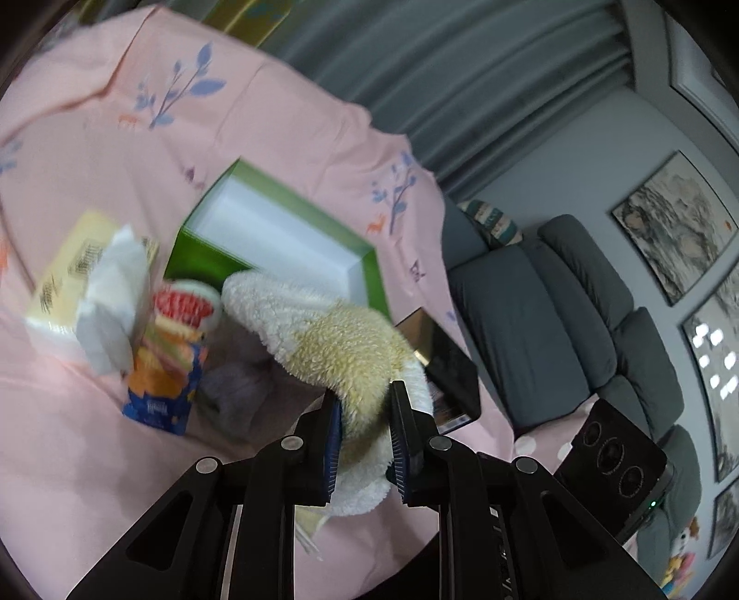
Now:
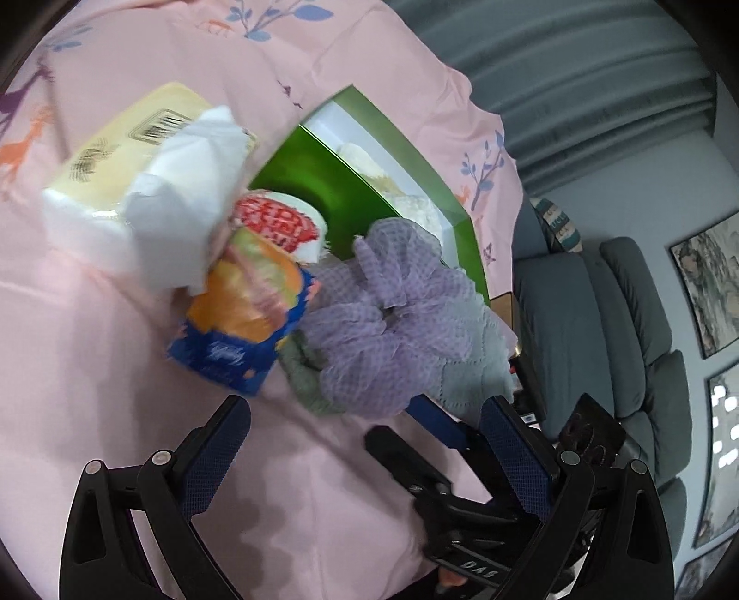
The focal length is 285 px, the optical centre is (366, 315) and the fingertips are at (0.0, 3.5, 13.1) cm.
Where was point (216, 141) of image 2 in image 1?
[124, 261]
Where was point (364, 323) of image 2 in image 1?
[242, 376]
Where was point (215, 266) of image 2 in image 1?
[138, 351]
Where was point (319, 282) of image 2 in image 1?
[206, 350]
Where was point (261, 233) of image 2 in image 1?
[173, 317]
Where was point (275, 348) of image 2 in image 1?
[188, 399]
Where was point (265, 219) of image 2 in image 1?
[173, 306]
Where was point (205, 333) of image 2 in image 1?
[141, 396]
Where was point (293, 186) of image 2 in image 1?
[193, 271]
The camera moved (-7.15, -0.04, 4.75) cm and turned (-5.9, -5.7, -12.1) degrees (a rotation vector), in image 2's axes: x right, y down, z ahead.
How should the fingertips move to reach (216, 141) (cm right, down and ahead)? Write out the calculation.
In image 1: (124, 261)
Lens distortion: noticeable, but triangulation still works here
Without the rotation = (124, 261) rotated by (5.9, 5.7, 12.1) degrees = (181, 190)
Parallax in y = 190 - 141 = 49 px
Pixels from centre = 190 - 315 = -125 px
Depth = (focal length · move down - pixels from centre · move ahead) / parallax = (285 · (-0.04) - (-125) · 4.75) / 49 = (-11.4 - (-593.75)) / 49 = 582.35 / 49 = 11.9 cm
Right of the camera ≈ -8.2 cm
Down from the camera ≈ -9.6 cm
From the fingertips = (right, down, depth) - fingertips = (-8.2, -9.6, 11.9) - (0.0, 3.5, 13.1) = (-8.2, -13.1, -1.2) cm
Between the fingers? no
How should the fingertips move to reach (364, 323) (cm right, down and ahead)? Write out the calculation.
In image 1: (242, 376)
Lens distortion: too large to triangulate
Depth ≈ 14.5 cm
Right of the camera = (x - centre x) · depth / focal length = (364 - 366) · 14.5 / 285 = -0.1 cm
Down from the camera = (y - centre y) · depth / focal length = (323 - 315) · 14.5 / 285 = 0.4 cm
From the fingertips = (right, down, depth) - fingertips = (-0.1, 0.4, 14.5) - (0.0, 3.5, 13.1) = (-0.1, -3.1, 1.4) cm
Between the fingers? no
